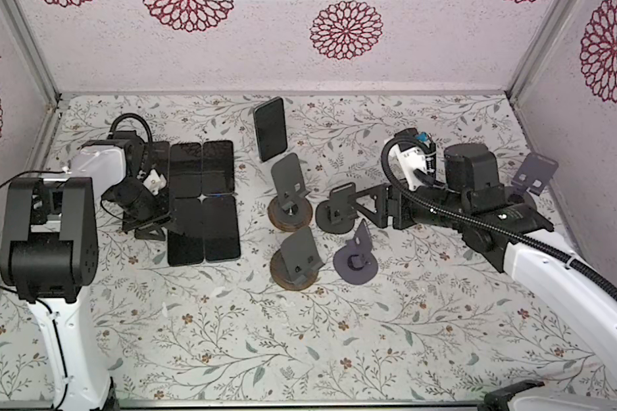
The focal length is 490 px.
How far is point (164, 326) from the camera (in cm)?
87.2
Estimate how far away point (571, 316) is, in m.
0.507
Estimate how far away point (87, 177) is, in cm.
57.6
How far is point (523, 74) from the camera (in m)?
1.216
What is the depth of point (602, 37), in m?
0.980
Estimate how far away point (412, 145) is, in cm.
72.4
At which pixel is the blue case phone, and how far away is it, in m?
(217, 164), 1.101 m
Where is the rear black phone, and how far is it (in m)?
(270, 120), 1.005 m
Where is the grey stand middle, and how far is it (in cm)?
(337, 215), 96.3 cm
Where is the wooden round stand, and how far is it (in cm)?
(296, 264), 87.5 cm
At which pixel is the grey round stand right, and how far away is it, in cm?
(532, 175), 98.2 cm
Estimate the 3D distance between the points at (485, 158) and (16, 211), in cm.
57.4
